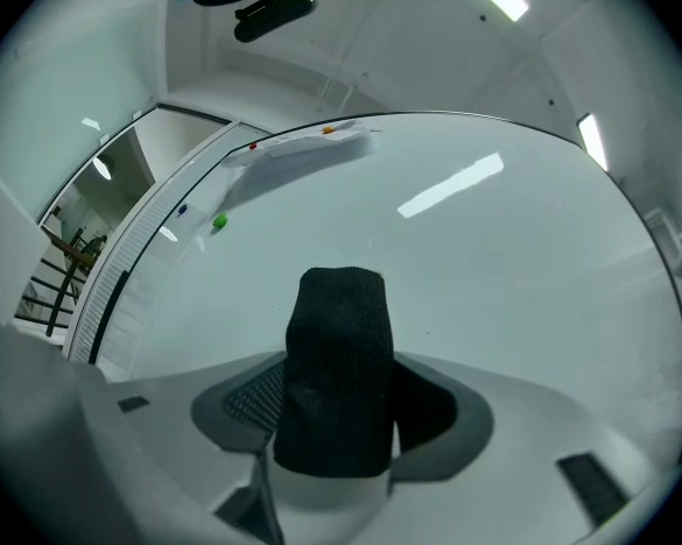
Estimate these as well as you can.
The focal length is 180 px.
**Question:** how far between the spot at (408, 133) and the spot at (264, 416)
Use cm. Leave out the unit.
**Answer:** 37

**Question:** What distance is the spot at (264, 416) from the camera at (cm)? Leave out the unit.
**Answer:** 7

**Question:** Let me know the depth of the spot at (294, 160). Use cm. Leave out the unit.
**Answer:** 26

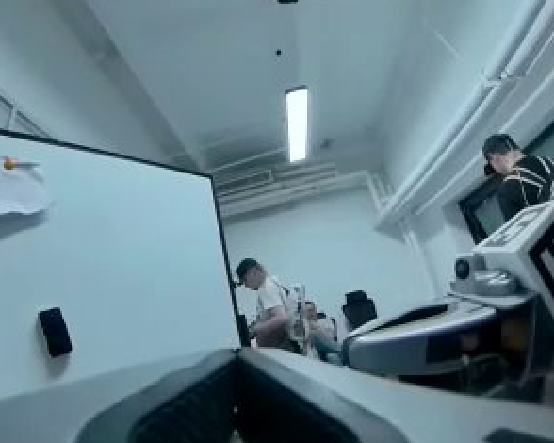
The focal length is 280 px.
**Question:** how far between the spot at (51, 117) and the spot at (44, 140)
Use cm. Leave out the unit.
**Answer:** 141

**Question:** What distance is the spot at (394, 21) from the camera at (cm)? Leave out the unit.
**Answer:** 245

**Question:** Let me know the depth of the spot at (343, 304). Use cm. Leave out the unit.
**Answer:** 360

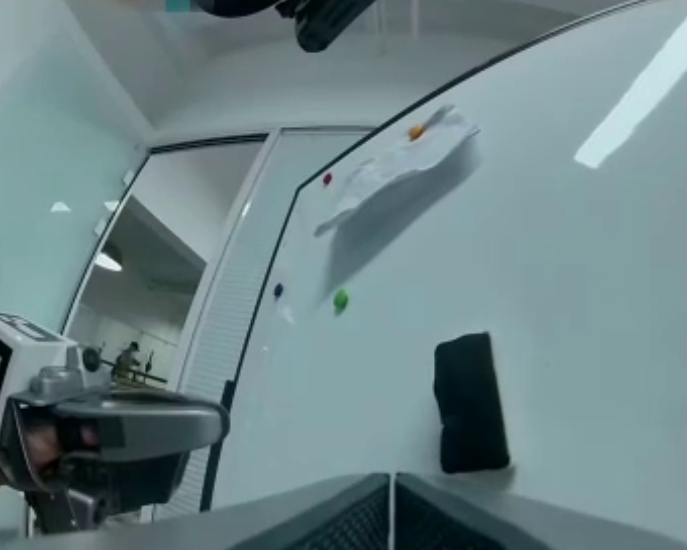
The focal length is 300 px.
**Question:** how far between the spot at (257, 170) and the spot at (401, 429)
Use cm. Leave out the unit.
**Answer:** 149

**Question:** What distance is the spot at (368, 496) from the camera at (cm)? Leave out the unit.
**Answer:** 8

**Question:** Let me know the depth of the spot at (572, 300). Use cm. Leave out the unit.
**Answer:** 21

